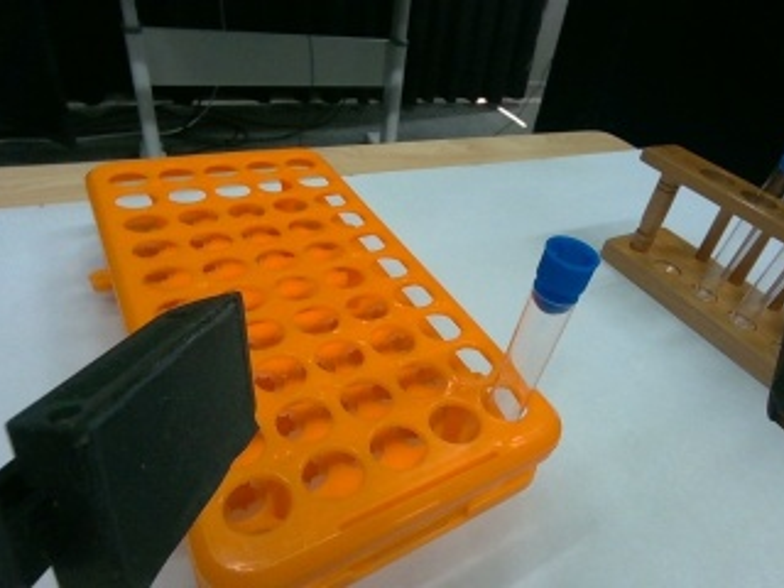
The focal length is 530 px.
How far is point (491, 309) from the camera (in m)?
0.318
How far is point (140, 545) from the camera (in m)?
0.060
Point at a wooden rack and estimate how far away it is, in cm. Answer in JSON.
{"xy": [650, 253], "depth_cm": 37.7}
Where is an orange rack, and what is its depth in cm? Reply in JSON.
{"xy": [385, 454], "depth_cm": 17.5}
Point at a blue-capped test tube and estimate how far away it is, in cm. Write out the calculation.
Pixel: (569, 260)
Opposite edges: (519, 317), (559, 337)
Span in pixels = √((559 − 519)² + (337 − 317)²) = 45 px
Actual span ≈ 1.4 cm
Distance = focal length × actual span / span in pixels = 530 × 1.4 / 45 = 16.5 cm
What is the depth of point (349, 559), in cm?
15.0
